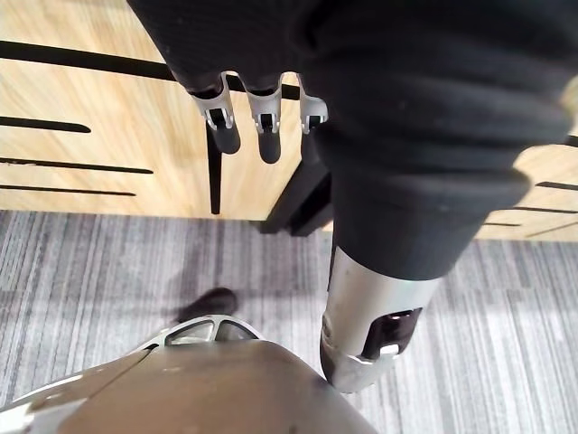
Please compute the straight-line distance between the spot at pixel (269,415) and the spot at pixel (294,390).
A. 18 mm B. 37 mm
A. 18 mm
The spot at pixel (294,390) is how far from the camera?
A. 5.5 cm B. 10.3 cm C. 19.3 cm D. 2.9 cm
B. 10.3 cm
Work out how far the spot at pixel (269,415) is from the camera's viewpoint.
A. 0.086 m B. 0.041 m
A. 0.086 m
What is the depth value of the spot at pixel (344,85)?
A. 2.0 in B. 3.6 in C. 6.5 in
A. 2.0 in
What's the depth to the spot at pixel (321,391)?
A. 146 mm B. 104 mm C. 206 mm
B. 104 mm
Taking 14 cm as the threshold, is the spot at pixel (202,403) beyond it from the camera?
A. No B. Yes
A. No
